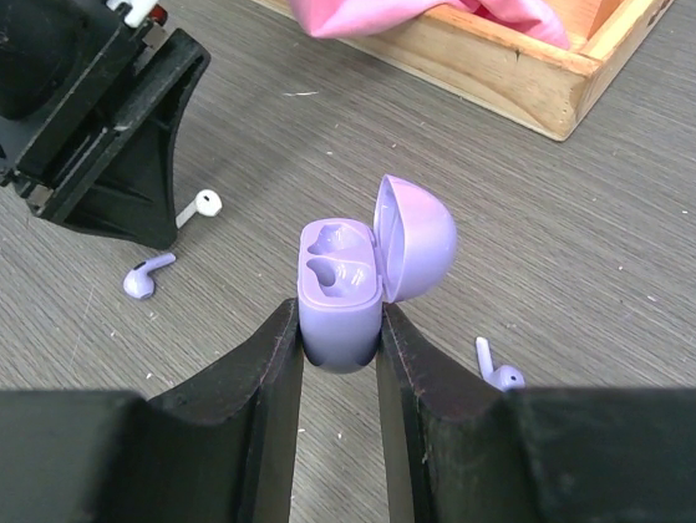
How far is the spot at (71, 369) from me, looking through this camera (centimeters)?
25.8 cm
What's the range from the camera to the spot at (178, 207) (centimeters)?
30.5 cm
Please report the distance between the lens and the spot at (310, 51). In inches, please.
14.6 in
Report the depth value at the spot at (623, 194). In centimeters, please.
28.9 cm
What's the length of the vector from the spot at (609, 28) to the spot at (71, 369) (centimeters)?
35.8 cm
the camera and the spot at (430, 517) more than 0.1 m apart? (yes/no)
no
